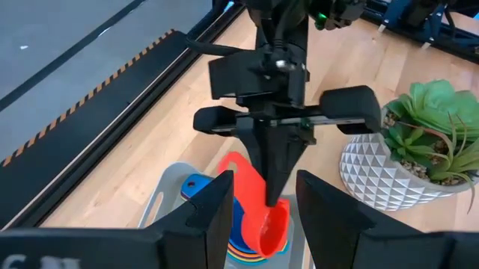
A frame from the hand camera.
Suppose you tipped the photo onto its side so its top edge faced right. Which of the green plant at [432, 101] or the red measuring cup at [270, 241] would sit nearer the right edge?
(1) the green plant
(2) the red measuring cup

1

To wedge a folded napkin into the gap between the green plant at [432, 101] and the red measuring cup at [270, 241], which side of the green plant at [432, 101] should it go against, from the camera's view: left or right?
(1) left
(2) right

1

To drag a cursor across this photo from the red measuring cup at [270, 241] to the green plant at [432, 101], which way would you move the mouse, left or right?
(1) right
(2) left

1

